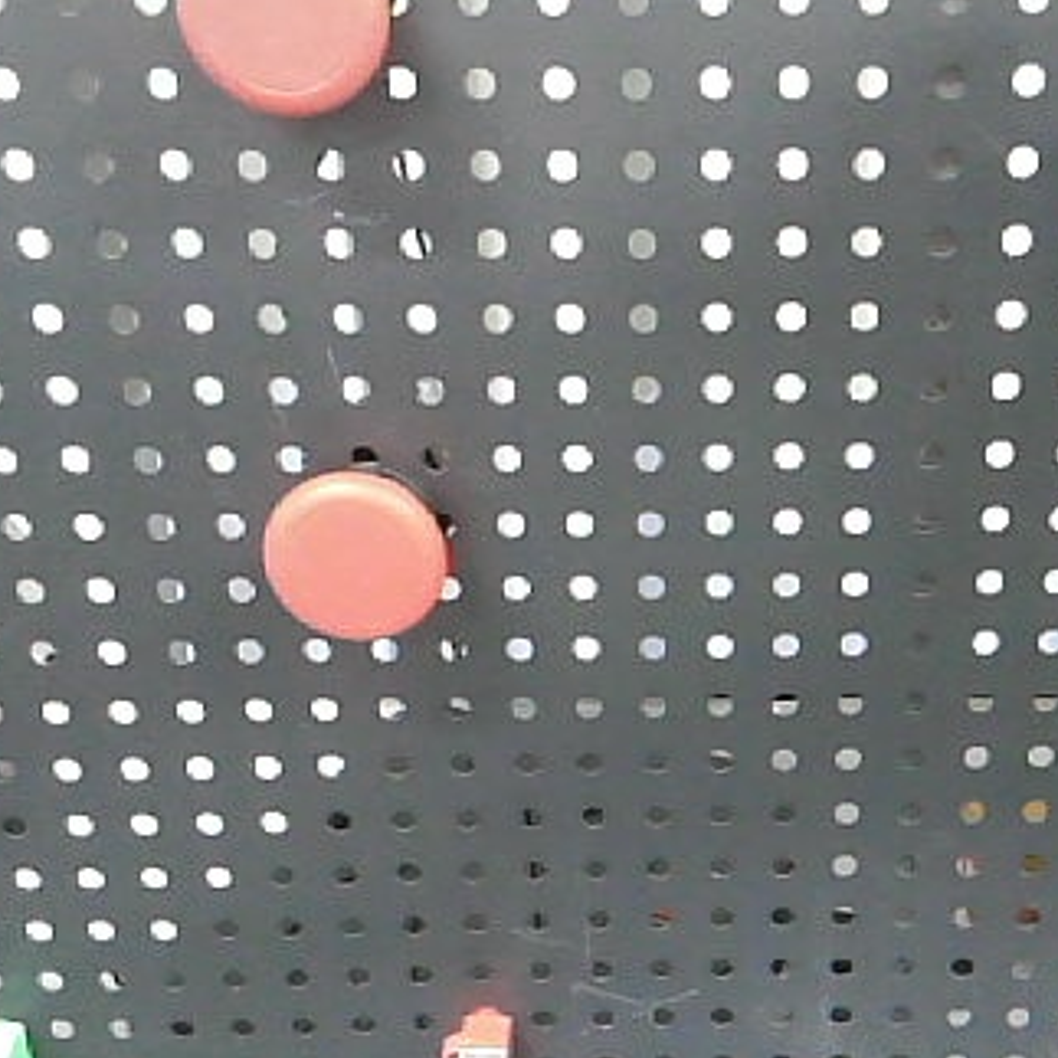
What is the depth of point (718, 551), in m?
0.37
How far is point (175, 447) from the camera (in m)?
0.36
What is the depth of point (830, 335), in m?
0.35
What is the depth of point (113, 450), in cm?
35.8
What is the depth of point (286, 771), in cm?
39.4
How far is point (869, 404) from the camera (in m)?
0.36
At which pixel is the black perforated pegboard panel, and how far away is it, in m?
(614, 725), 0.392 m
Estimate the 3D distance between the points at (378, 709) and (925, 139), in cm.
18.0
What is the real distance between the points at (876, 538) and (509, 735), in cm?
10.1
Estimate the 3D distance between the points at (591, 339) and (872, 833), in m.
0.14
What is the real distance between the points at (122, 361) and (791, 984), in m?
0.22
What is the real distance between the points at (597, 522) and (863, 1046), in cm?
16.4
